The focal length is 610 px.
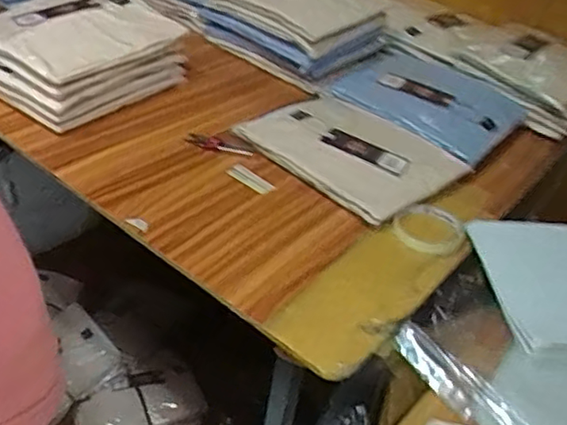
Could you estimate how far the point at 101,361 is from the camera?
1.428 meters

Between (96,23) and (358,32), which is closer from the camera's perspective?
(96,23)

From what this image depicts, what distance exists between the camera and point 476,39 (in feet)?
3.688

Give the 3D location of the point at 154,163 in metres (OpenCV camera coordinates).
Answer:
(-0.168, -0.063, 0.788)

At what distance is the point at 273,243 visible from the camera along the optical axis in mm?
674

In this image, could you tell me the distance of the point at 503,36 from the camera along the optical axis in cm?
110.4

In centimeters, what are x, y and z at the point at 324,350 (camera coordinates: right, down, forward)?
(3.8, 12.8, 56.5)

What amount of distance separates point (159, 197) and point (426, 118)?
0.436m

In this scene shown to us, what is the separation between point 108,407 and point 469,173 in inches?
39.55

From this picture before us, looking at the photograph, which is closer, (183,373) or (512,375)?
(512,375)

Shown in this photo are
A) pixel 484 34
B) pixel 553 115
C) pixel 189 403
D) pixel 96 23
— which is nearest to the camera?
pixel 96 23

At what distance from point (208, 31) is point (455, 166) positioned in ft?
1.734

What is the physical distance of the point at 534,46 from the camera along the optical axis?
1.119 metres

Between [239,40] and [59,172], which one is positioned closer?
[59,172]

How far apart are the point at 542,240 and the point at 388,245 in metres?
0.182

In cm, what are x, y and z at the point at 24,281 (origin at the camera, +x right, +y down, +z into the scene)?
(-12.8, 3.4, 29.8)

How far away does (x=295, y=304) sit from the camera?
23.76 inches

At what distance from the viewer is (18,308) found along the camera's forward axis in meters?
0.296

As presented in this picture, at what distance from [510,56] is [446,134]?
275 millimetres

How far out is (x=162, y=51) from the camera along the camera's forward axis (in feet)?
3.022

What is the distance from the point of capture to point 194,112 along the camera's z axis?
2.981 ft

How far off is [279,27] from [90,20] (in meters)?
0.290

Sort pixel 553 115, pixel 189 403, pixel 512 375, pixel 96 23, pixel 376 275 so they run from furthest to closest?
pixel 189 403
pixel 553 115
pixel 96 23
pixel 376 275
pixel 512 375
